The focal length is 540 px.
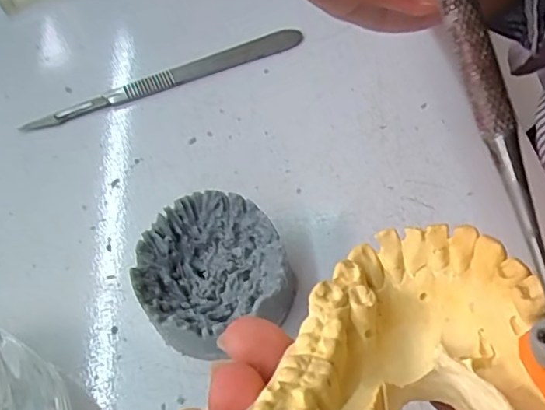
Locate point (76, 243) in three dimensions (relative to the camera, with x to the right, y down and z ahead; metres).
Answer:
(-0.078, 0.015, 0.216)

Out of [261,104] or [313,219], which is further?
[261,104]

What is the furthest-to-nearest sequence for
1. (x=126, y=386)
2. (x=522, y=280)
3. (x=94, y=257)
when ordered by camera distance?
1. (x=94, y=257)
2. (x=126, y=386)
3. (x=522, y=280)

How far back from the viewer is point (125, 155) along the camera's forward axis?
0.786 ft

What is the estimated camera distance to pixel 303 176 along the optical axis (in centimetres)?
22.6

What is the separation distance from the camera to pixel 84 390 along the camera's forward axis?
18.3 centimetres

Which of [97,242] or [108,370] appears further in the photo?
[97,242]

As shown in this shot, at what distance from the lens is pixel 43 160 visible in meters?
0.241

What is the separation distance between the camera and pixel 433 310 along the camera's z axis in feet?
0.362

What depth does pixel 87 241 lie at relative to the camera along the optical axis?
0.216m

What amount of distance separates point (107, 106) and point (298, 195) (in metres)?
0.105

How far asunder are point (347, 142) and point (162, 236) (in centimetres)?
9.4

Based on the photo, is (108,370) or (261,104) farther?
(261,104)

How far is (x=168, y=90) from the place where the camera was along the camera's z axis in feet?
0.851

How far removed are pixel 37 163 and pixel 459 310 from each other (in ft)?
0.651

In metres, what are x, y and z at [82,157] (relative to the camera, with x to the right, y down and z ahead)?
(-0.085, -0.021, 0.241)

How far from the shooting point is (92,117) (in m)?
0.253

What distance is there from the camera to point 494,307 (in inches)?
4.02

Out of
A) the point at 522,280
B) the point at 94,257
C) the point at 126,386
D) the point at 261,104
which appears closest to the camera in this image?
the point at 522,280

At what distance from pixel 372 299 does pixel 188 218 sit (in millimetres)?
103

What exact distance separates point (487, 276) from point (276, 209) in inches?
4.75

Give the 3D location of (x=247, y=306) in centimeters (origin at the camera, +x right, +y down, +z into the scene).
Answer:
(-0.9, 3.5, 18.5)

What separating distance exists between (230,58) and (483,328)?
0.650 ft
